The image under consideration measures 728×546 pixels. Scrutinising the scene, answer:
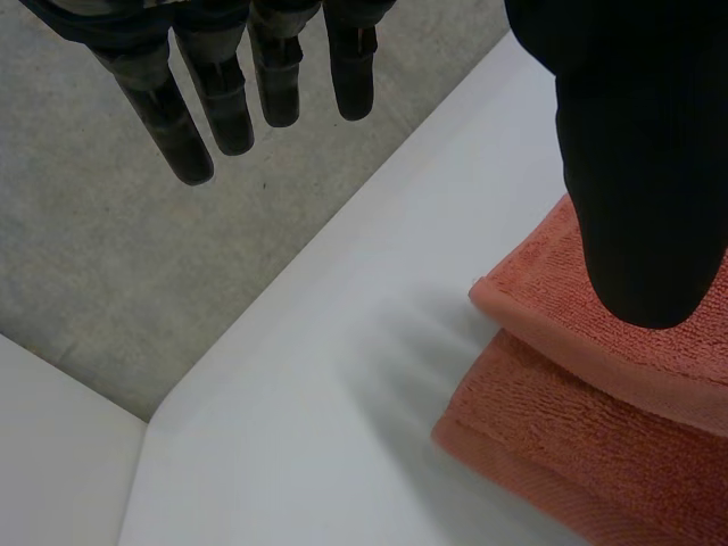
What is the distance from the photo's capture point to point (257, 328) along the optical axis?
53.8 cm

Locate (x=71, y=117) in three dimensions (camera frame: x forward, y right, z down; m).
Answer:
(0.526, -0.350, -0.190)

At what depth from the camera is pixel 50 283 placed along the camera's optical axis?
55.9 centimetres

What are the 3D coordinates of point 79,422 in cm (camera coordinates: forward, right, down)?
(52.0, -33.6, 17.1)

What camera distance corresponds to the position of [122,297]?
0.589 metres

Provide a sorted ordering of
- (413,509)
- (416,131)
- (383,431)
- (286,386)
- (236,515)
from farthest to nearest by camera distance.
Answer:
1. (416,131)
2. (286,386)
3. (236,515)
4. (383,431)
5. (413,509)

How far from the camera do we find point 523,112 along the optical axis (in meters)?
0.417

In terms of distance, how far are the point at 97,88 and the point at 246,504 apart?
0.503 metres

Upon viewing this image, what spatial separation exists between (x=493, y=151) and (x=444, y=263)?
14.1 centimetres

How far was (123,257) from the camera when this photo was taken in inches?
22.78

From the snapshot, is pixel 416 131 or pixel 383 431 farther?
pixel 416 131

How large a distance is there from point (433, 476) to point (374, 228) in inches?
12.50

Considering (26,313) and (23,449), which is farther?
(26,313)

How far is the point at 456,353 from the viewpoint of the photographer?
0.824ft

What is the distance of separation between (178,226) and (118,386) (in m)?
0.237

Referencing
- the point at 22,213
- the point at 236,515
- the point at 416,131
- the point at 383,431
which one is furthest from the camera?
the point at 416,131

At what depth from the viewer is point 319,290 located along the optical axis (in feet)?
1.555

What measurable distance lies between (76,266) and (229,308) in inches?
7.74

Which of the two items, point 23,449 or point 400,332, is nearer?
point 400,332

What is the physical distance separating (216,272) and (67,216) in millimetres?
190

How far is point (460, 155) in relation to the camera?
454mm

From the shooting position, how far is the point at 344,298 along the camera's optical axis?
0.413 meters

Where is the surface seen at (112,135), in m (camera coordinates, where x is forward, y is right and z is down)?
(0.544, -0.311, -0.173)
